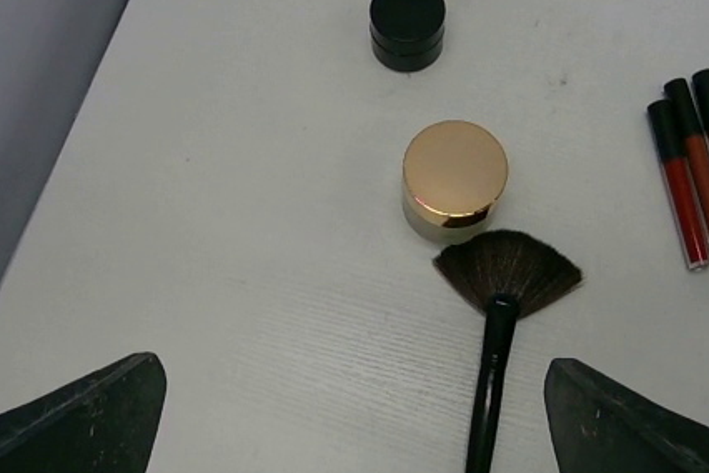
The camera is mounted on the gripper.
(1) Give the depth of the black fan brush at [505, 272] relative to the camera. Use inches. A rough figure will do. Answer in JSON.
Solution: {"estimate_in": 14}
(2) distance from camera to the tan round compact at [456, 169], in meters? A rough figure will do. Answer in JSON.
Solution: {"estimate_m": 0.34}
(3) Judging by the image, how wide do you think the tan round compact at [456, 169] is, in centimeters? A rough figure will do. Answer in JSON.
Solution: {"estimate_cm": 5}
